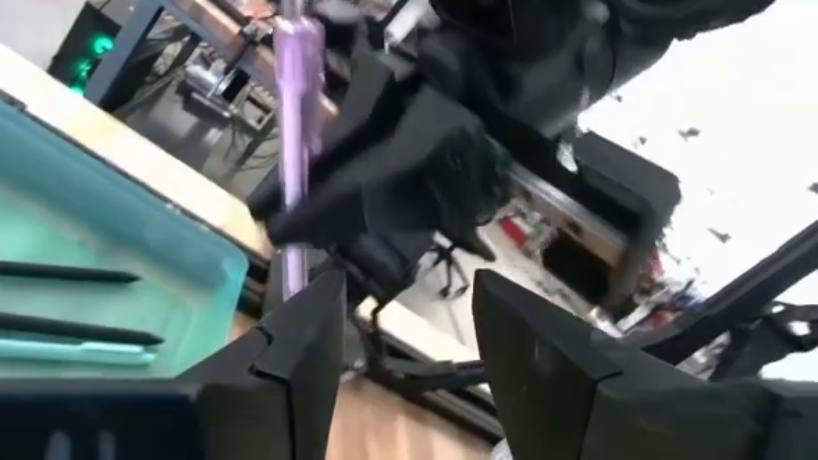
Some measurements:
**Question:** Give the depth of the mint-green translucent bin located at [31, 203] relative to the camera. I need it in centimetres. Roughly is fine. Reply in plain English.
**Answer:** It's 33 cm away.

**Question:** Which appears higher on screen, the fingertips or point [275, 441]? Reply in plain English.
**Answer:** The fingertips are higher in the picture.

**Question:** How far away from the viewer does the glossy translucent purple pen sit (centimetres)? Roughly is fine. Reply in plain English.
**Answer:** Around 16 cm.

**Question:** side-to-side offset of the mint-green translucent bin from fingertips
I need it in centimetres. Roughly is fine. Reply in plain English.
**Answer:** 27 cm to the left to line up with the mint-green translucent bin.

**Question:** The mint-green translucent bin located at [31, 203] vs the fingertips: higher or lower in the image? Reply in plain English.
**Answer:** The mint-green translucent bin located at [31, 203] is higher in the image.

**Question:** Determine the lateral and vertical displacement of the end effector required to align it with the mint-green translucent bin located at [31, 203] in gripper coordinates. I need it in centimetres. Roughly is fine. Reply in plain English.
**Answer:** In the tool frame, pointing the fingers straight at the mint-green translucent bin located at [31, 203] calls for a shift of 27 cm to the left and 5 cm down.

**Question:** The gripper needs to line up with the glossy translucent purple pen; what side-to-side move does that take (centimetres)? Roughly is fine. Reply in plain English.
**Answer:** From here, 4 cm to the left.

